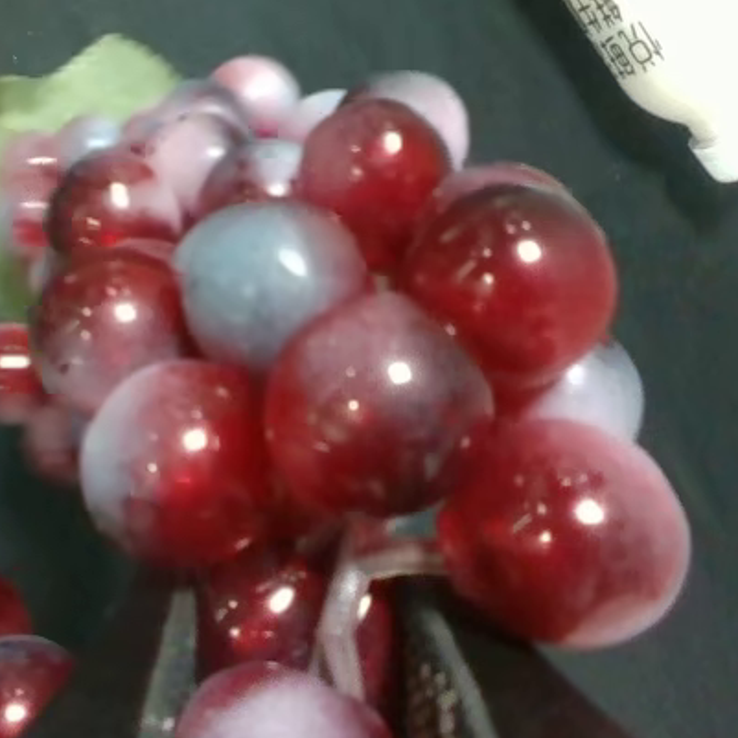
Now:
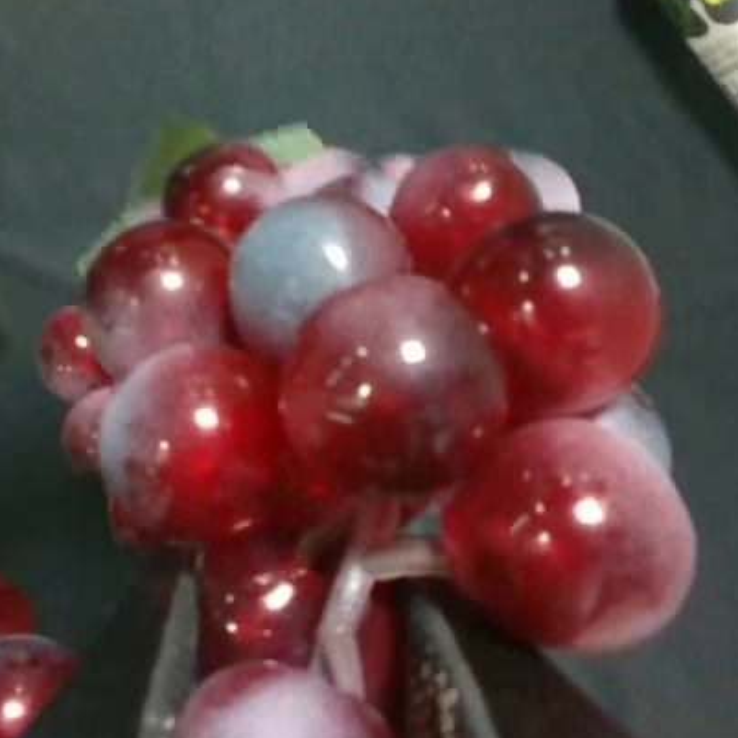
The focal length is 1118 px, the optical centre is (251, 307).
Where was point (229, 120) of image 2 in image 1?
[69, 13]
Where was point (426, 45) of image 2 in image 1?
out of view
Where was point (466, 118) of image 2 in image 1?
[315, 22]
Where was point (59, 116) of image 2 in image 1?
out of view
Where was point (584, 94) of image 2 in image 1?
[432, 3]
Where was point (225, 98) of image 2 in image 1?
out of view
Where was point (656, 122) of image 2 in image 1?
[501, 34]
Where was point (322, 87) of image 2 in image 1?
out of view
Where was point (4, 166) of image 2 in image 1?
out of view
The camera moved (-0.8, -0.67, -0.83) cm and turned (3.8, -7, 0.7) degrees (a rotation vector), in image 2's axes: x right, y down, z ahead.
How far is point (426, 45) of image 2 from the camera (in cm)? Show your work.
Same point in image 1: out of view, so can't triangulate
Depth ≈ 42.5 cm
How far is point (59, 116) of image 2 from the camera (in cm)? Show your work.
Same point in image 1: out of view, so can't triangulate
Depth ≈ 41.0 cm
